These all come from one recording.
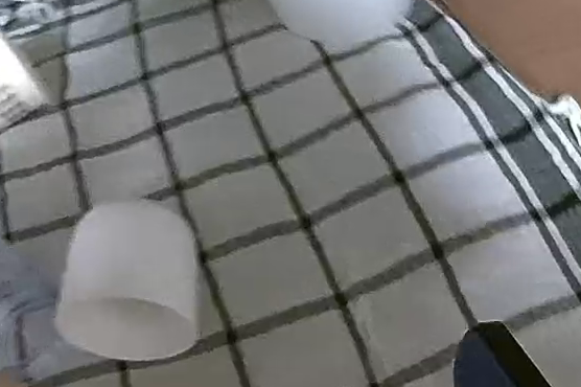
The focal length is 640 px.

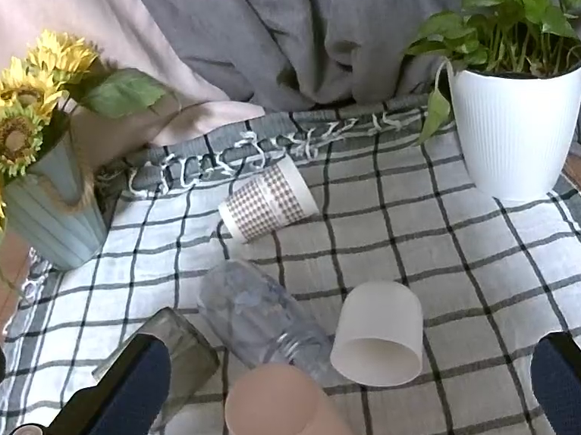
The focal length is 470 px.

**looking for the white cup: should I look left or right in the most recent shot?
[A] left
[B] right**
B

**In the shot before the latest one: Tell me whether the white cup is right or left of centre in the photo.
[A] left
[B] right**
A

